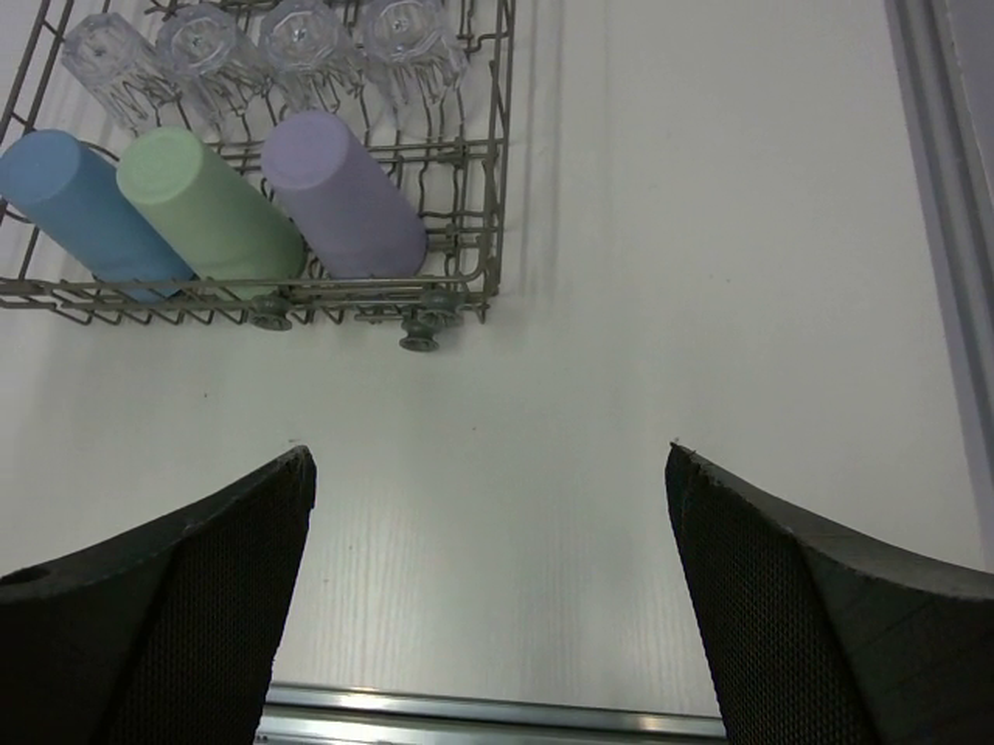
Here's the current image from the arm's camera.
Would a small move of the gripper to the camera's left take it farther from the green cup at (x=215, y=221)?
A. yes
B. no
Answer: B
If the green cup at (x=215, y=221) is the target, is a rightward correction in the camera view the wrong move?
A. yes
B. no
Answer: A
